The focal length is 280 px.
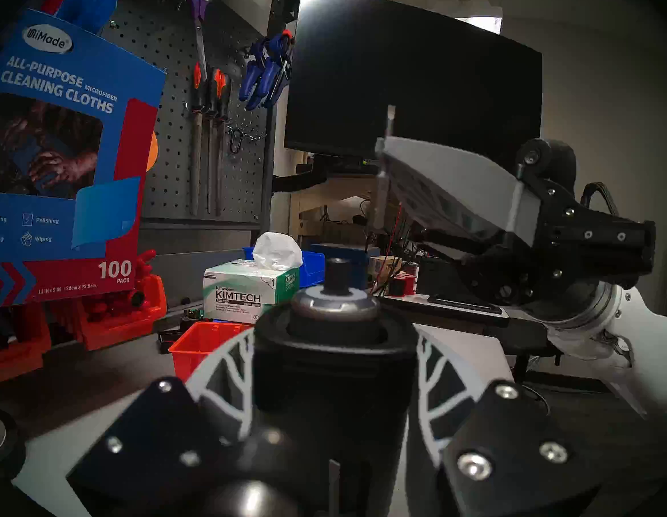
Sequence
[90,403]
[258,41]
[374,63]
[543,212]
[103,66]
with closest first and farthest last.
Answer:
[543,212] → [103,66] → [90,403] → [374,63] → [258,41]

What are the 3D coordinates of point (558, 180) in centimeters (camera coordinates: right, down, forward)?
(14.1, -5.0, 15.5)

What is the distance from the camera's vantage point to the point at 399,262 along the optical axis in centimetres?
103.3

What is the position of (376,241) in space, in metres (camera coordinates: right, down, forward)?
(0.203, -0.080, 1.297)

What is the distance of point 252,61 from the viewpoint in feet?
1.92

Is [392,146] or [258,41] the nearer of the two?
[392,146]

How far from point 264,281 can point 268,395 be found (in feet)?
1.04

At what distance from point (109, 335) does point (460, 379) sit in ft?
1.14

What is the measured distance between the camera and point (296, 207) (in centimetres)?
107.5

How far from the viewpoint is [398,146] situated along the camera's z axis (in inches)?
4.04

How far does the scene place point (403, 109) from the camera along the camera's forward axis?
559 millimetres

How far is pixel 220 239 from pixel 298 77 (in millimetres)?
416

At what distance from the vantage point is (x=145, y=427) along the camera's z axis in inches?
2.24

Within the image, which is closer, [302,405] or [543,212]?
[302,405]

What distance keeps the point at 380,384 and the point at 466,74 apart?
715 millimetres

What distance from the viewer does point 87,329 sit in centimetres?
24.4

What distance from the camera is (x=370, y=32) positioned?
0.53 meters

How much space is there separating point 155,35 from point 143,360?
1.852 ft

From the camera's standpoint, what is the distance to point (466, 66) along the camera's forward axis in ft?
1.83

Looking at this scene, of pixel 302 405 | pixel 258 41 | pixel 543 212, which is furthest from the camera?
pixel 258 41

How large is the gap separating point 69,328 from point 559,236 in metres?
0.43

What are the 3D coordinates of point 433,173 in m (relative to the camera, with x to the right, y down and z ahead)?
(0.039, -0.033, 0.105)

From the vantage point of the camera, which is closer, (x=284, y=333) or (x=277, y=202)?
(x=284, y=333)
